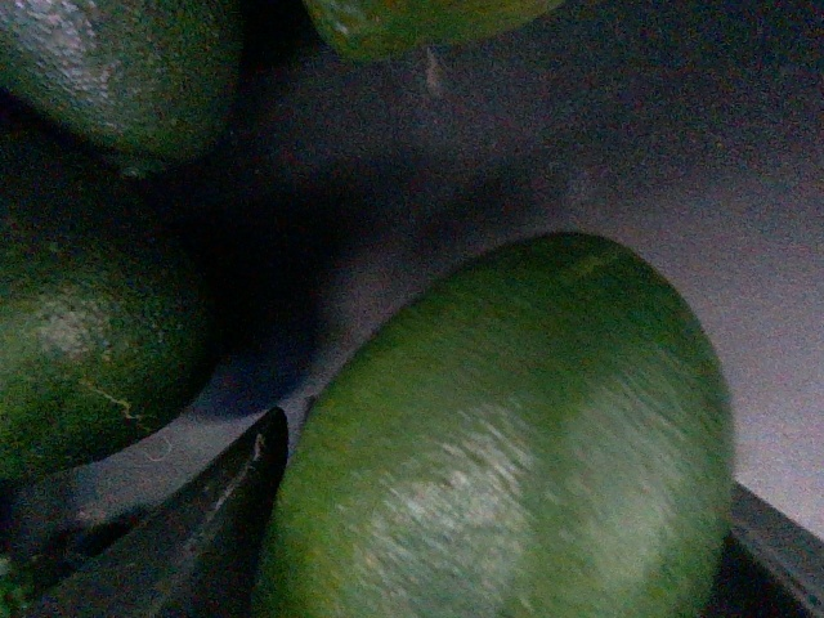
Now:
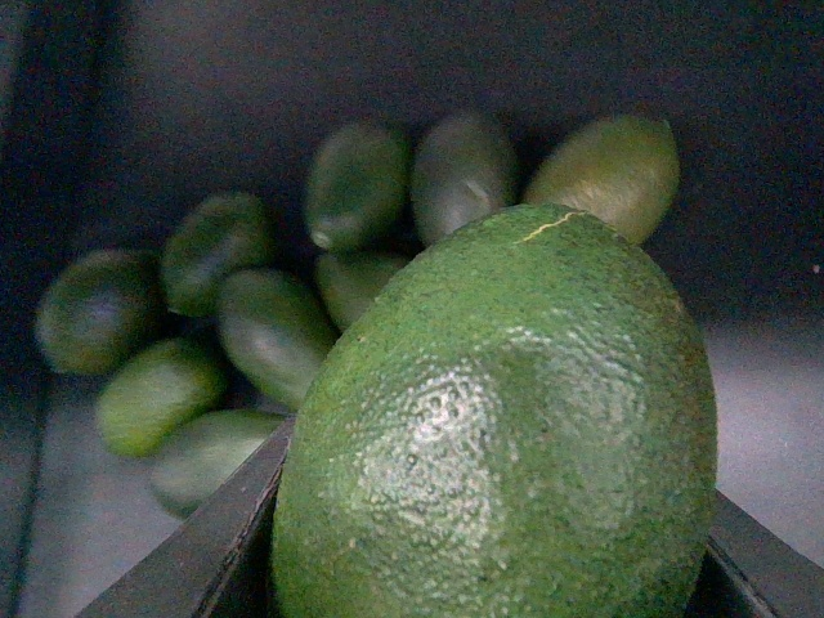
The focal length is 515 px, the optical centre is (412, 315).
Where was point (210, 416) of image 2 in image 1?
out of view
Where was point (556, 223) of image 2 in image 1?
moved
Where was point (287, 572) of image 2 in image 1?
on the gripper
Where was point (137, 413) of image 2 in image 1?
out of view
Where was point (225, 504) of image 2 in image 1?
on the gripper
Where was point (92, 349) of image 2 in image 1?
out of view
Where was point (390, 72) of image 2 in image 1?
out of view
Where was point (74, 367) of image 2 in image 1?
out of view
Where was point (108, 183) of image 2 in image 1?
out of view
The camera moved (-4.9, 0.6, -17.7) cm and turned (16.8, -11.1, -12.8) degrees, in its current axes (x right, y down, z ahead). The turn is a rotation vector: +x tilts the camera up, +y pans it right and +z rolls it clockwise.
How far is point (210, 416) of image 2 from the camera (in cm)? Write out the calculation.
Same point in image 1: out of view, so can't triangulate
Depth ≈ 28.2 cm
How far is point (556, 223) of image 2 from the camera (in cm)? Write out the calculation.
Same point in image 1: it moved, so can't triangulate
Depth ≈ 7.0 cm
